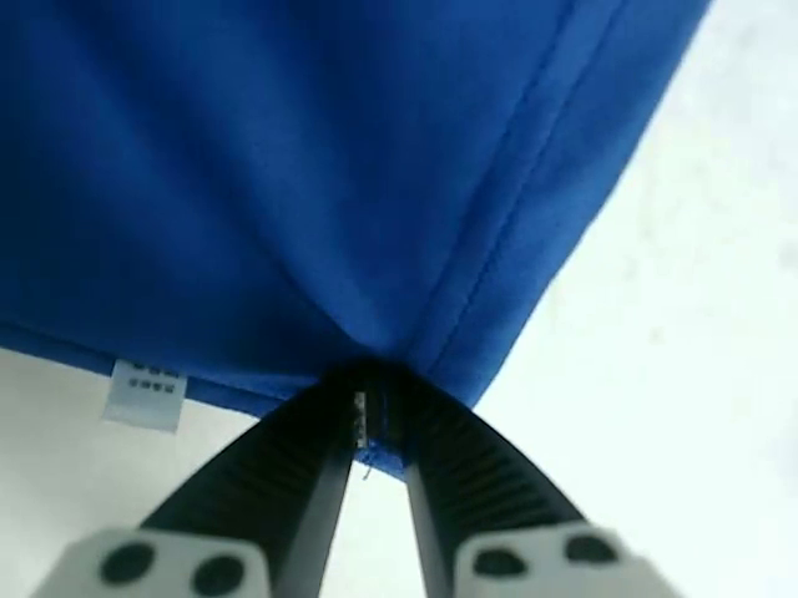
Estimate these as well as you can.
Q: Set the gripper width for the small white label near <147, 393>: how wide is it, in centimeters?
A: Probably around 1.6 centimeters.
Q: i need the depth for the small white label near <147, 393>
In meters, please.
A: 0.131 meters or so.
